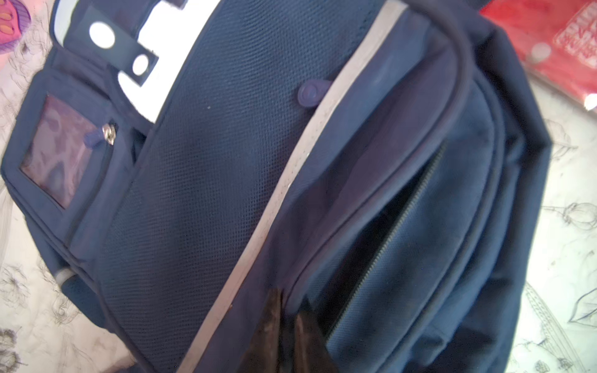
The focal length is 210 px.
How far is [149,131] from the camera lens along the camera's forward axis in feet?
0.465

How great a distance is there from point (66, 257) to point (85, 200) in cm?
5.2

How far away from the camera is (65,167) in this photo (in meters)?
0.188

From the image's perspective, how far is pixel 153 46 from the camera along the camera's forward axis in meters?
0.152

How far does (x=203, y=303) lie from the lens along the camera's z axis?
122 mm

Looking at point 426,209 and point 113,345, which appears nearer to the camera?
point 426,209

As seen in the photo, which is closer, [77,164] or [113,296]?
[113,296]

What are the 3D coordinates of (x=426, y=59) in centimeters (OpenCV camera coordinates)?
(5.0, -4.1, 7.5)

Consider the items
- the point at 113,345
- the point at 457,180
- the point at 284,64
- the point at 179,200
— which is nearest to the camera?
the point at 457,180

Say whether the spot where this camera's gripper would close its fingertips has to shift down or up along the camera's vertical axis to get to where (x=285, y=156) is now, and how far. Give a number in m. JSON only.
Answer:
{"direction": "up", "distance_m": 0.063}

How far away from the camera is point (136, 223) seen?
14.2 centimetres

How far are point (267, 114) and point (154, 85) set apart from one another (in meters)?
0.097

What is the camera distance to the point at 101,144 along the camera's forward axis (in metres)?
0.174

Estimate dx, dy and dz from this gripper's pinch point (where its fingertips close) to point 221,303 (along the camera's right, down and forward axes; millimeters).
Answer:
(-38, 14, 24)

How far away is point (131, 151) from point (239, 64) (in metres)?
0.110

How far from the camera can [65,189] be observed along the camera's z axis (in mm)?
187

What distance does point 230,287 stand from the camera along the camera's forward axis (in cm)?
11.9

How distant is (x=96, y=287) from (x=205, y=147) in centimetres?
12.8

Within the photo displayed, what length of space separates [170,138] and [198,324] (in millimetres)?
108

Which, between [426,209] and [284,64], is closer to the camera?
[426,209]

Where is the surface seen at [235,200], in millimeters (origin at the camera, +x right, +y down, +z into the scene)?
(-31, 10, 119)

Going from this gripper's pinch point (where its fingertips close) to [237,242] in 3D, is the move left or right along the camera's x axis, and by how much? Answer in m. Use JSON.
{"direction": "left", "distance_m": 0.029}

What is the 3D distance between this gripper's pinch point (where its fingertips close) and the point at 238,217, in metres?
0.049

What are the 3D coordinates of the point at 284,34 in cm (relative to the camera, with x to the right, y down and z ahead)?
(-0.3, -7.2, 10.9)

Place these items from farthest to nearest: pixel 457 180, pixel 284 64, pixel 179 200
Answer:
pixel 179 200, pixel 284 64, pixel 457 180

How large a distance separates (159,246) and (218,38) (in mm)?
126

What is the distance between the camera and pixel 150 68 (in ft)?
0.495
